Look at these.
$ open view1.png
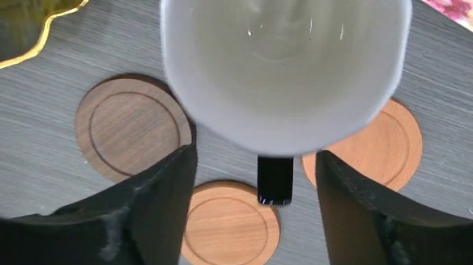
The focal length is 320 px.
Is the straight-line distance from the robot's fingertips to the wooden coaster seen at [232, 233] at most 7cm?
no
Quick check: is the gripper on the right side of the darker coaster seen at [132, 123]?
yes
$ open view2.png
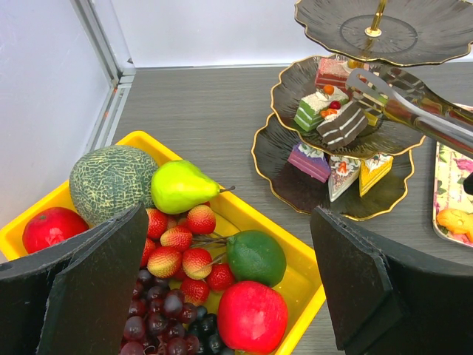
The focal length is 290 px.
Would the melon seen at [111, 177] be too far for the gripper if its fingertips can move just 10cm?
yes
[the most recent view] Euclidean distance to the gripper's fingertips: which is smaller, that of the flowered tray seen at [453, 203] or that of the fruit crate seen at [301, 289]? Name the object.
the fruit crate
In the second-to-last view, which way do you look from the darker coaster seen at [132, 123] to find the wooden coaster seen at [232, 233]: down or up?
down
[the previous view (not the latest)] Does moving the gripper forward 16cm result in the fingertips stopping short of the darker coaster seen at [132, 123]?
no
